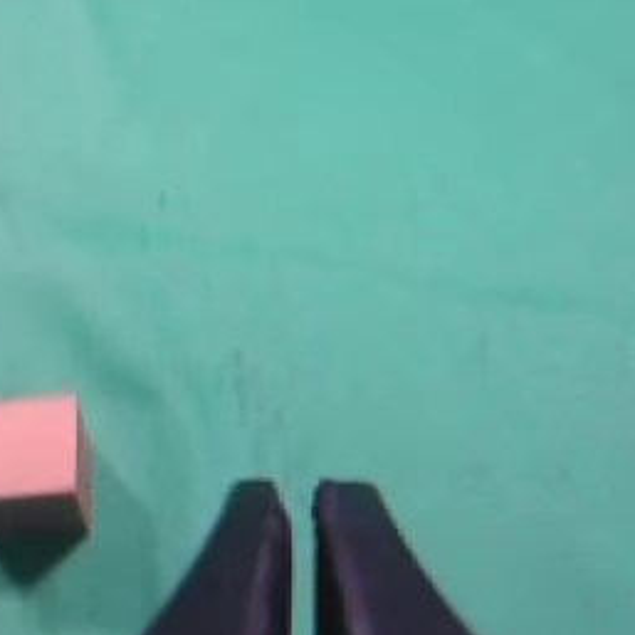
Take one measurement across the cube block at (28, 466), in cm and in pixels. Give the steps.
Real size ≈ 3.5 cm
Edge pixels: (28, 399), (28, 529)
Apparent size = 529 - 399 = 130 px
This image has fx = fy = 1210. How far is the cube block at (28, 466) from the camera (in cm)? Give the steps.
Distance from the camera = focal length · real size / apparent size = 1210 · 3.5 / 130 = 32.6 cm
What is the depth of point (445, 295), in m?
0.37
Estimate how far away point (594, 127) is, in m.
0.41
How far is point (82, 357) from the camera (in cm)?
36.5
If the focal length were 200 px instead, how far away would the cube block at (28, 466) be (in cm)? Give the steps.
Distance from the camera = focal length · real size / apparent size = 200 · 3.5 / 130 = 5.4 cm
